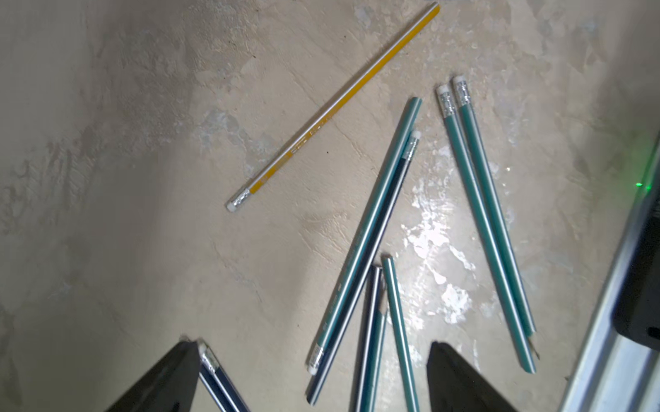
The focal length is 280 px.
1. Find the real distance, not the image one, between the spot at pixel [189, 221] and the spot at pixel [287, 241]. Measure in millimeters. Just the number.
66
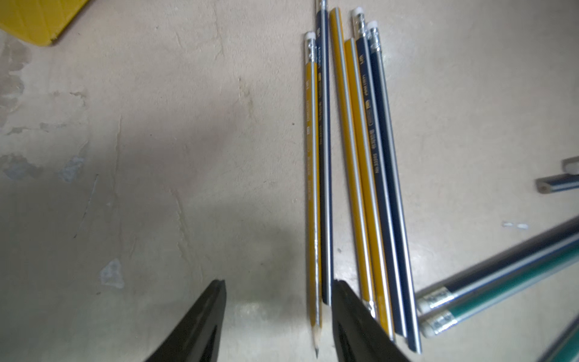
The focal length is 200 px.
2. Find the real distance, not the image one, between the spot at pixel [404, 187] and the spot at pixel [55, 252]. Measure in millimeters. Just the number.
213
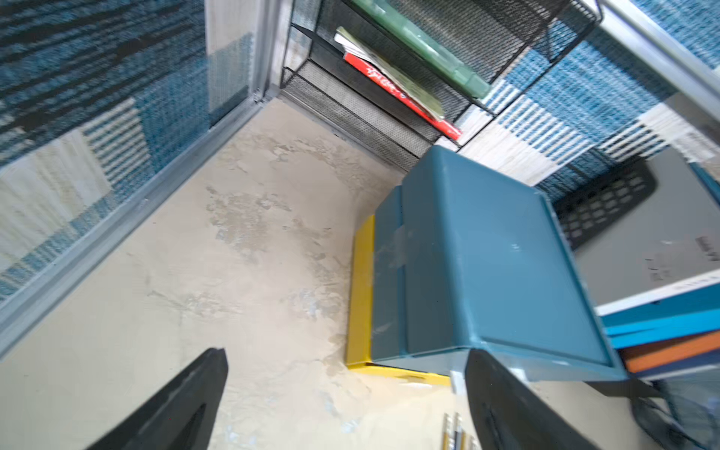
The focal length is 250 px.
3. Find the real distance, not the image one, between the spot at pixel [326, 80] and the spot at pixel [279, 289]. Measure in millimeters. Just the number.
409
